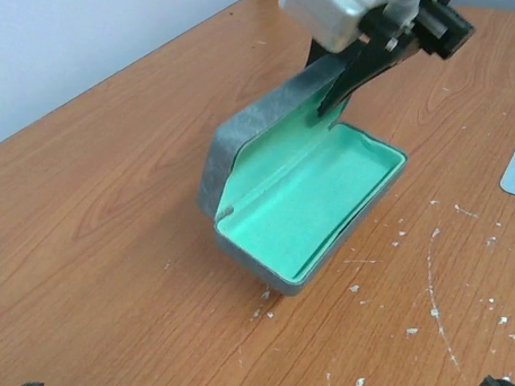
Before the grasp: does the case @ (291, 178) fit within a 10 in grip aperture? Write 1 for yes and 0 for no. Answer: 1
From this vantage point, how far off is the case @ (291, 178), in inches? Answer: approximately 12.9 in
